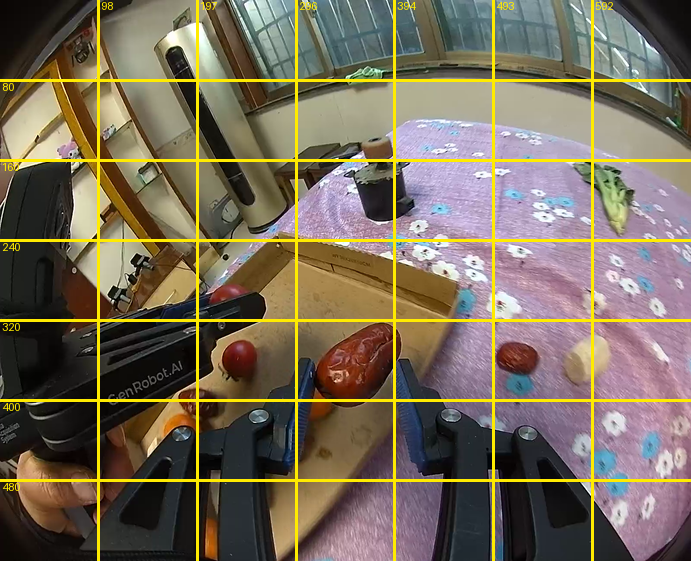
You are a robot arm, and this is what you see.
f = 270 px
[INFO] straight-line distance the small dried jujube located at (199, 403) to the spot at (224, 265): 1816 millimetres
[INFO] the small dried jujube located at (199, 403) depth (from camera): 181 millimetres
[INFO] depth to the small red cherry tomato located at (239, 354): 198 millimetres
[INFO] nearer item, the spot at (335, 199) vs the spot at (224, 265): the spot at (335, 199)
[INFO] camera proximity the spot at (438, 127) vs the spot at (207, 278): the spot at (438, 127)
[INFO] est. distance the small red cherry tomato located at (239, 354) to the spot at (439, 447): 175 millimetres
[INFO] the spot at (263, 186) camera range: 1716 millimetres
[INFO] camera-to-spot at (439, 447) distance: 68 millimetres
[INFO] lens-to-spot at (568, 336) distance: 153 millimetres
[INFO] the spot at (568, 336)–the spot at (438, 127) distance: 509 millimetres
